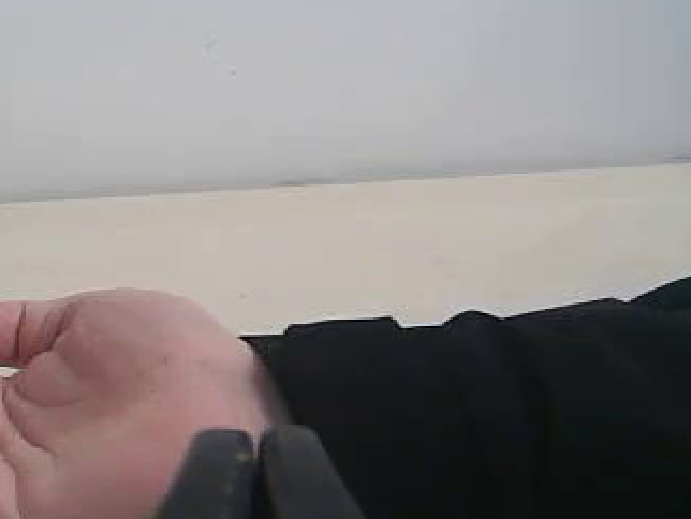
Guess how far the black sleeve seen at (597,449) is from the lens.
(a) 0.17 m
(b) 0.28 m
(b)
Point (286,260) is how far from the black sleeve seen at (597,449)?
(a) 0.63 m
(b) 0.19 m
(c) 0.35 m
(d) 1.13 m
(c)
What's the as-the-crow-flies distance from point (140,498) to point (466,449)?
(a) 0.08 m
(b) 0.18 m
(a)
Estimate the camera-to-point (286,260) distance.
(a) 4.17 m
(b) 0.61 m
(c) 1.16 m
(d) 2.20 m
(b)
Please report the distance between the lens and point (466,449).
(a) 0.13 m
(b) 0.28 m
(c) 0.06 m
(b)
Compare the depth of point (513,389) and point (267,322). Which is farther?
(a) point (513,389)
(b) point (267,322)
(b)
